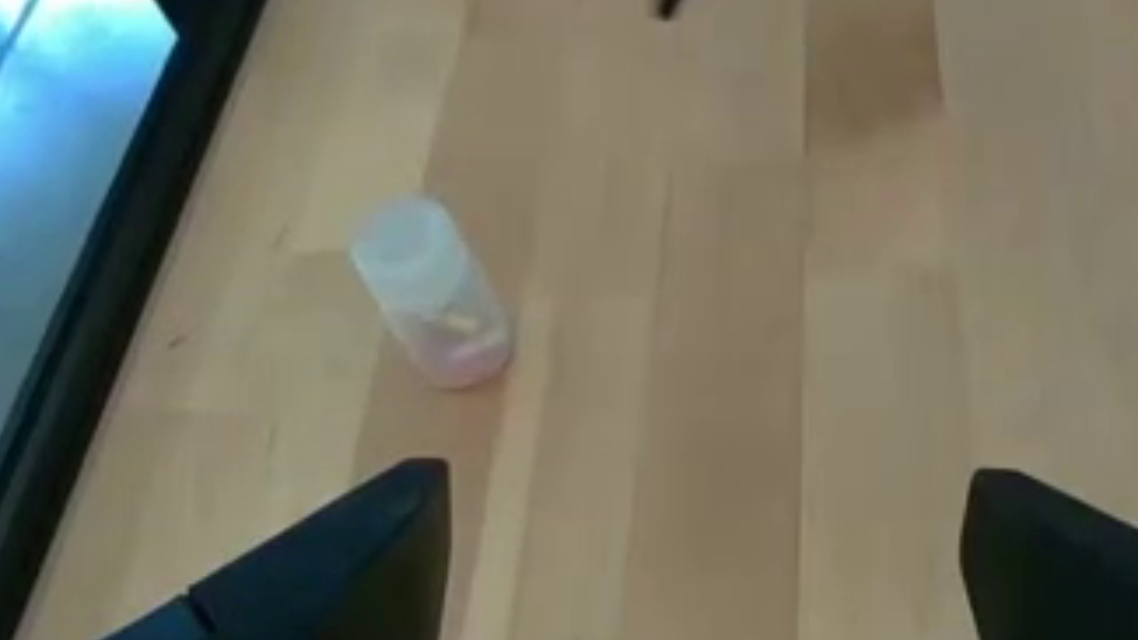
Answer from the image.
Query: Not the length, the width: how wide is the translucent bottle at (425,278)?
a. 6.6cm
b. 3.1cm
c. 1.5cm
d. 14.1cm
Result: b
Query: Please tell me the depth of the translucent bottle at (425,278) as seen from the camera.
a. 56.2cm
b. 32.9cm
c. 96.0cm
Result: b
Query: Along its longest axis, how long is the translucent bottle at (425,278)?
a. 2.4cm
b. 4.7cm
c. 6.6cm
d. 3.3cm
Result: c
